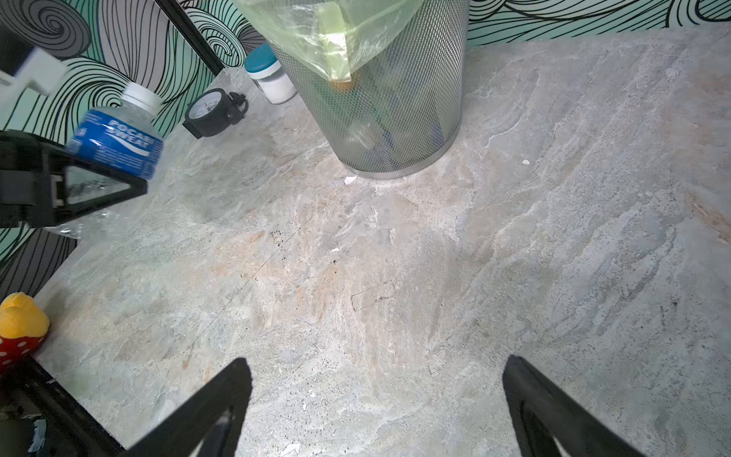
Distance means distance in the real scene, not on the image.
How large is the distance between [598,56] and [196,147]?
0.766 meters

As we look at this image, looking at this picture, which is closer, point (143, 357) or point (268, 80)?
point (143, 357)

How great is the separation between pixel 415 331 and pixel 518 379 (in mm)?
201

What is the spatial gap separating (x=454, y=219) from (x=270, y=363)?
10.82 inches

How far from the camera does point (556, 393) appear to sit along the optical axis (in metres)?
0.075

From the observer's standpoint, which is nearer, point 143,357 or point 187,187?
point 143,357

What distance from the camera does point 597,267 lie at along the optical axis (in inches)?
10.09

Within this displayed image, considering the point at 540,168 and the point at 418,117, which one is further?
the point at 540,168

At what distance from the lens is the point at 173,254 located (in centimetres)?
43.9

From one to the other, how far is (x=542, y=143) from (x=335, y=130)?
10.64 inches

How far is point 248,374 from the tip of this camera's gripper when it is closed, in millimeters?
47

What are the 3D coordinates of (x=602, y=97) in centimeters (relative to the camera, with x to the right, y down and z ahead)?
(30.6, -16.0, 34.7)

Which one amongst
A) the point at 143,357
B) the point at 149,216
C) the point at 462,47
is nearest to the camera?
the point at 462,47

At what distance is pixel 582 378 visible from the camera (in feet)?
0.724

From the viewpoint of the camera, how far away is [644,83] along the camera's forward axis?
0.339 m

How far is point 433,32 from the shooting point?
9.19 inches

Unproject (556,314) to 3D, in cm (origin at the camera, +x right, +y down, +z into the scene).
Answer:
(17.4, 8.1, 24.8)

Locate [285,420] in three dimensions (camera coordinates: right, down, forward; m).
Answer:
(-0.094, 0.193, 0.270)

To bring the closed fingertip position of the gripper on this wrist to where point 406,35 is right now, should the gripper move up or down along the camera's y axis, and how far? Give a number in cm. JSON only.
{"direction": "up", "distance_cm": 20.3}

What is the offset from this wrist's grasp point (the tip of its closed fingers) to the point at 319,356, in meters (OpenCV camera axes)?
(-0.062, 0.090, 0.197)

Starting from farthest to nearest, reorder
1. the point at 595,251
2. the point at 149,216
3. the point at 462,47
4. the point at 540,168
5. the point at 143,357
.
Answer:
the point at 149,216 > the point at 143,357 > the point at 540,168 > the point at 462,47 > the point at 595,251

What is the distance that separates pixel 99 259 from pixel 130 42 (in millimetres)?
476

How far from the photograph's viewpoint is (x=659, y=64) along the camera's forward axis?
1.135 ft

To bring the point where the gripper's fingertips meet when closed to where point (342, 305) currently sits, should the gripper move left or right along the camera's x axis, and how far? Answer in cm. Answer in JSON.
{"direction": "left", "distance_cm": 3.8}

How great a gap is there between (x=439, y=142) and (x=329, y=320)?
10.15 inches

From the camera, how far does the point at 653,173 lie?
0.283 m

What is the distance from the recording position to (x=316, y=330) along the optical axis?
1.006 ft
